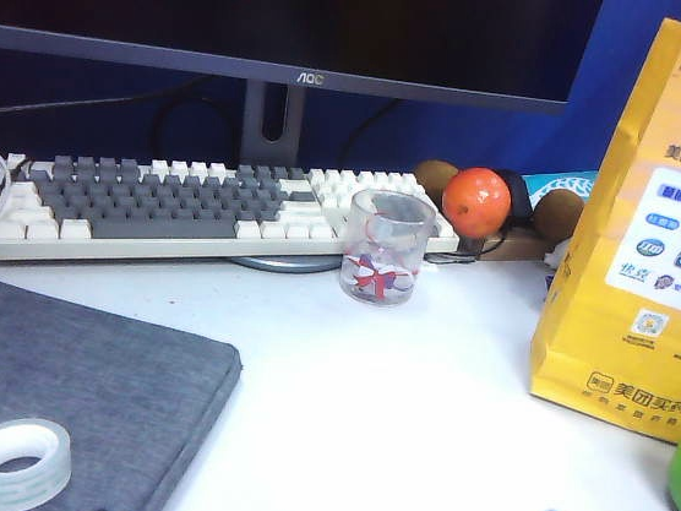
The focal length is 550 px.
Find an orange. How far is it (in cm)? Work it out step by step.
Pixel: (475, 202)
Edges: (457, 172), (497, 231)
Span in the image = √((497 − 457)² + (231 − 172)²) = 71 px
True span ≈ 8.1 cm
Depth = focal length × true span / span in the image = 550 × 8.1 / 71 = 62.7 cm
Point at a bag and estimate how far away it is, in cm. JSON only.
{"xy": [662, 245], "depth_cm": 36.7}
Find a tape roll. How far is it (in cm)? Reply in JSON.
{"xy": [21, 463], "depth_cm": 27.6}
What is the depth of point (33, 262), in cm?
47.5
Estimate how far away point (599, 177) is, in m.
0.43
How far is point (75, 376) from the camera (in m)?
0.34
